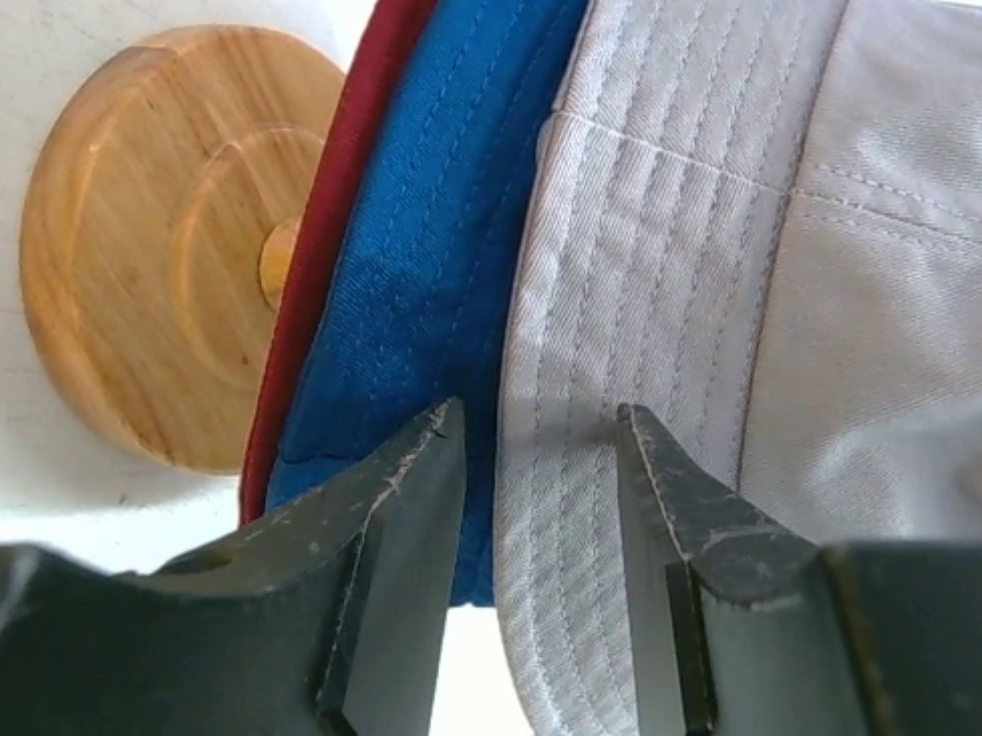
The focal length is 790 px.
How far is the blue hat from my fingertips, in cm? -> 3cm
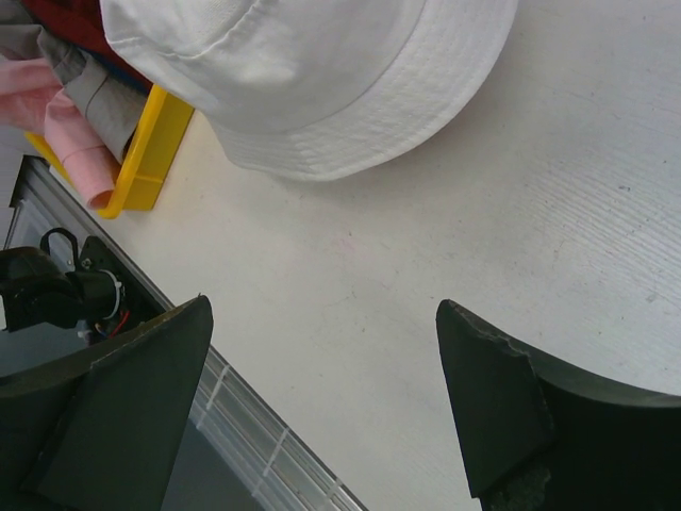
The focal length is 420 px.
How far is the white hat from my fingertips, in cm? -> 13cm
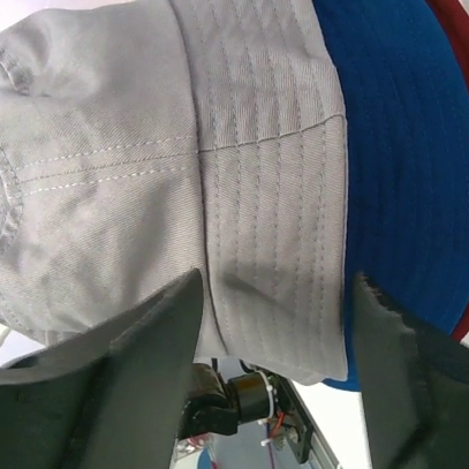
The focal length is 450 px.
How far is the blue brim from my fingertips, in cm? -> 6cm
